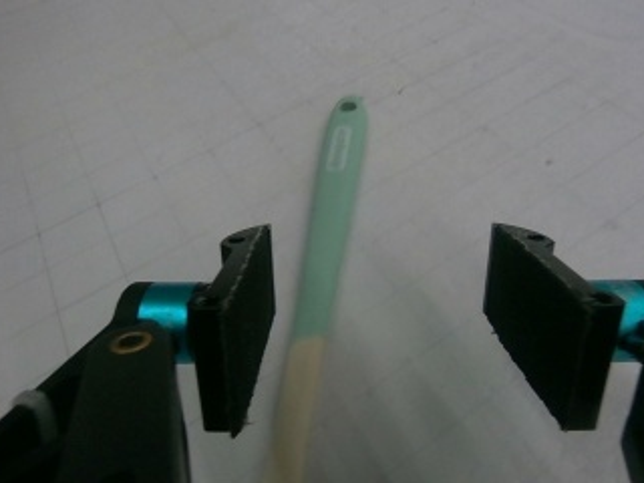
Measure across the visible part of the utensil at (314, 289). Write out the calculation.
True size ~ 1.2 cm
Opposite edges: (298, 287), (337, 294)
Apparent size = sqrt((337 - 298)**2 + (294 - 287)**2) = 40 px
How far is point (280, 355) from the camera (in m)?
0.13
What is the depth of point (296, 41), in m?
0.22
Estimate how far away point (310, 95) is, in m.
0.19
